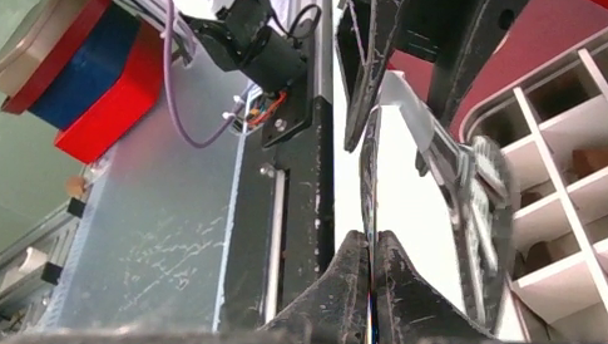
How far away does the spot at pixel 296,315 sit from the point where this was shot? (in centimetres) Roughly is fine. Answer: About 9 cm
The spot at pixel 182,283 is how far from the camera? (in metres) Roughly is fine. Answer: About 0.60 m
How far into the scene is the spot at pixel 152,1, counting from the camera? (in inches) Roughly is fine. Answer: About 38 in
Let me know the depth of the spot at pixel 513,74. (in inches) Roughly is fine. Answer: About 16 in
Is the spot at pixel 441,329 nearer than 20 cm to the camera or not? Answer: Yes
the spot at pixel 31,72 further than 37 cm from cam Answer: Yes
